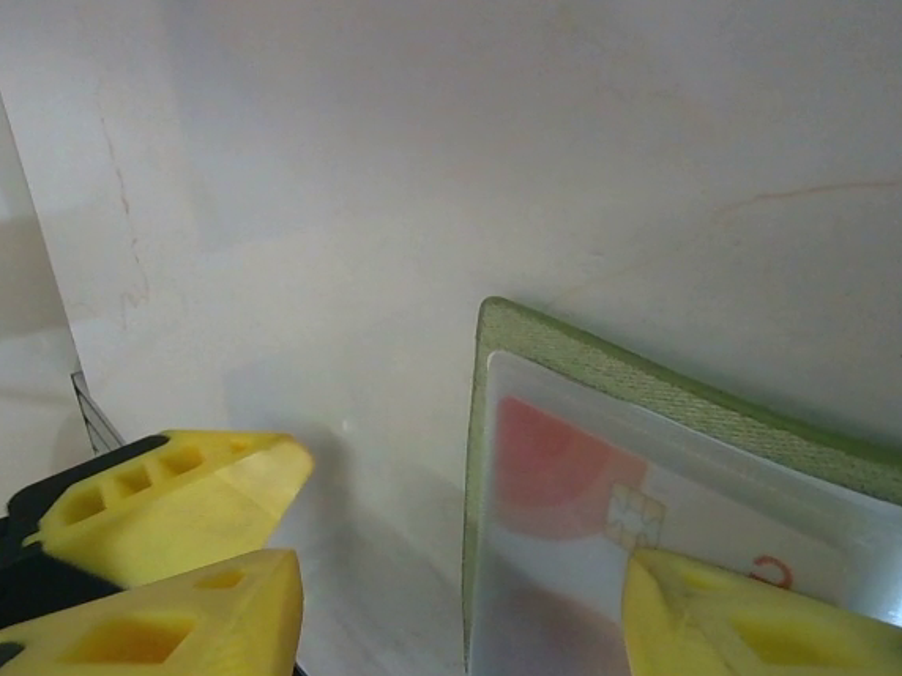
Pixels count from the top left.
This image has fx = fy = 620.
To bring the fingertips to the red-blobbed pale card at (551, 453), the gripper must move 15 millimeters to the right, 11 millimeters up and 17 millimeters forward.
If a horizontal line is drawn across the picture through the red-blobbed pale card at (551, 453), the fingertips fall below it.
